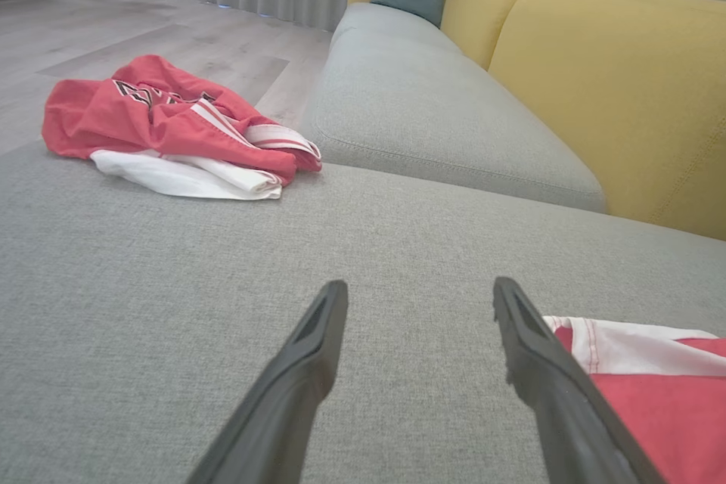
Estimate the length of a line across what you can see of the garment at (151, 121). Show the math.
Real size ≈ 20.9 cm
Edges: (56, 85), (293, 175)
Size in the image = √((293 - 56)² + (175 - 85)²) = 254 px
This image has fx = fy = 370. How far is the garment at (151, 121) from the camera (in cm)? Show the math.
Distance = focal length · real size / size in the image = 370 · 20.9 / 254 = 30.4 cm
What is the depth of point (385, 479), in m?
0.157
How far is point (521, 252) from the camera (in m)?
0.317
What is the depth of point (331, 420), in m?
0.170
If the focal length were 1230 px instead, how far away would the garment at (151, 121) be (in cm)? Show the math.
Distance = focal length · real size / size in the image = 1230 · 20.9 / 254 = 101.2 cm
